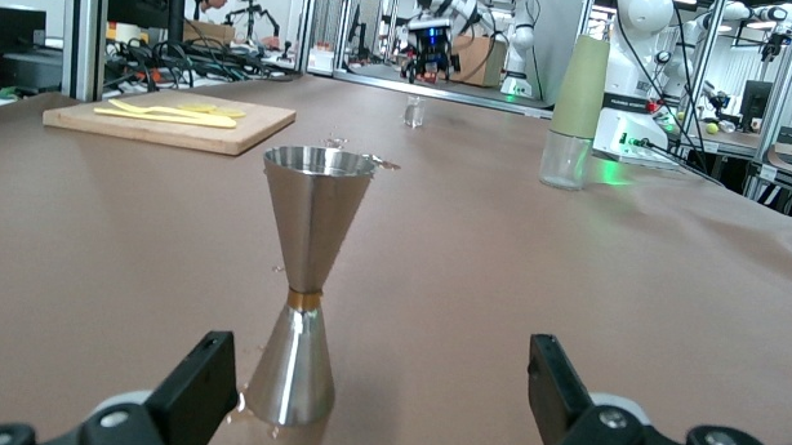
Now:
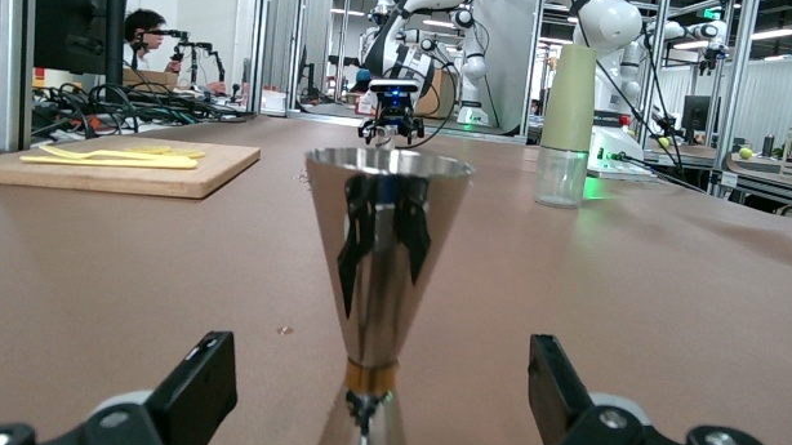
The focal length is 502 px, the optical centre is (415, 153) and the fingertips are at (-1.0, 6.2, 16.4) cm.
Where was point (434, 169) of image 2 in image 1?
[353, 167]
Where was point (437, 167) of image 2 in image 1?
[356, 165]
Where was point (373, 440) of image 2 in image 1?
[301, 340]
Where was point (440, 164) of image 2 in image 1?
[358, 162]
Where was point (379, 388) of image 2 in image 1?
[308, 307]
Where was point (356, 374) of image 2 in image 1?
[294, 297]
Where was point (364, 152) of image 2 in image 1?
[308, 151]
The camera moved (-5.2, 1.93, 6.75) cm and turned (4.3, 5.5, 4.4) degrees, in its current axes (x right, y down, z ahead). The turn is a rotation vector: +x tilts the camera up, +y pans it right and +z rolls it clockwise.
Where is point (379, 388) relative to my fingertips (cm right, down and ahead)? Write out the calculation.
Same point in image 1: (308, 307)
Lens distortion: small
Corrected for the turn = (308, 307) rotated by (-4.3, -5.5, -4.4) degrees = (267, 364)
Parallax in x = 267 - 379 = -112 px
Pixels from centre = 267 - 415 = -148 px
Depth = (focal length * move right - pixels from centre * move ahead) / parallax = (502 * (-5.2) - (-148) * 6.75) / (-112) = (-2610.4 - (-999)) / (-112) = -1611.4 / (-112) = 14.4 cm
Right of the camera = (x - centre x) * depth / focal length = (379 - 415) * 14.4 / 502 = -1.0 cm
Down from the camera = (y - centre y) * depth / focal length = (388 - 153) * 14.4 / 502 = 6.7 cm
Offset = (right, down, depth) - fingertips = (-1.0, 6.7, 14.4) - (-1.0, 6.2, 16.4) = (0.0, 0.5, -2.0) cm
Between the fingers? yes
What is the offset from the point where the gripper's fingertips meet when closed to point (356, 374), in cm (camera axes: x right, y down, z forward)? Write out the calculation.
Same point in image 1: (294, 297)
Lens distortion: small
Corrected for the turn = (294, 297) rotated by (-4.3, -5.5, -4.4) degrees = (251, 355)
Parallax in x = 251 - 356 = -105 px
Pixels from centre = 251 - 415 = -164 px
Depth = (focal length * move right - pixels from centre * move ahead) / parallax = (502 * (-5.2) - (-164) * 6.75) / (-105) = (-2610.4 - (-1107)) / (-105) = -1503.4 / (-105) = 14.3 cm
Right of the camera = (x - centre x) * depth / focal length = (356 - 415) * 14.3 / 502 = -1.7 cm
Down from the camera = (y - centre y) * depth / focal length = (374 - 153) * 14.3 / 502 = 6.3 cm
Offset = (right, down, depth) - fingertips = (-1.7, 6.3, 14.3) - (-1.0, 6.2, 16.4) = (-0.7, 0.1, -2.1) cm
Between the fingers? yes
